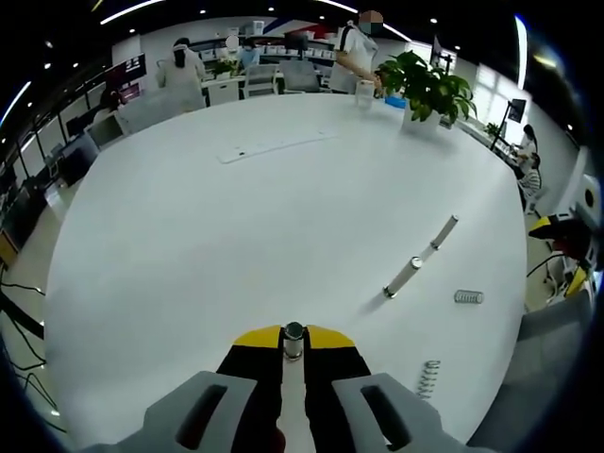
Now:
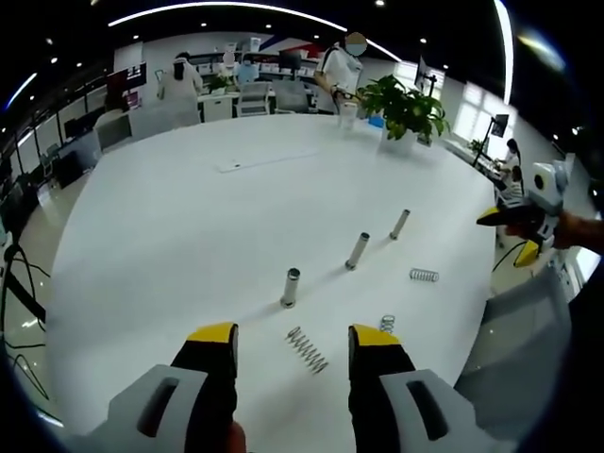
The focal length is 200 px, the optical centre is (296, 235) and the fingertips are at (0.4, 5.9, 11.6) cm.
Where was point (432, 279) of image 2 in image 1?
[476, 301]
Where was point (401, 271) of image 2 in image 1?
[445, 292]
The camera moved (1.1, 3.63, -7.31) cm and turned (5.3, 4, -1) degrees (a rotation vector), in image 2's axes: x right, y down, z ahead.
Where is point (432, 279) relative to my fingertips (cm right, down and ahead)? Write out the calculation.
Match in image 1: (476, 301)
Lens distortion: too large to triangulate
Estimated depth ≈ 25.5 cm
Right of the camera ≈ 21.3 cm
Down from the camera ≈ 6.9 cm
Offset = (right, down, depth) - fingertips = (21.3, 6.9, 25.5) - (0.4, 5.9, 11.6) = (20.9, 1.0, 13.9) cm
Is that point where the fingertips would close? no
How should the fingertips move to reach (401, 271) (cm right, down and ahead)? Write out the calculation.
Match in image 1: (445, 292)
Lens distortion: too large to triangulate
Estimated depth ≈ 26.5 cm
Right of the camera ≈ 15.6 cm
Down from the camera ≈ 5.3 cm
Offset = (right, down, depth) - fingertips = (15.6, 5.3, 26.5) - (0.4, 5.9, 11.6) = (15.2, -0.6, 14.9) cm
Is that point where the fingertips would close? no
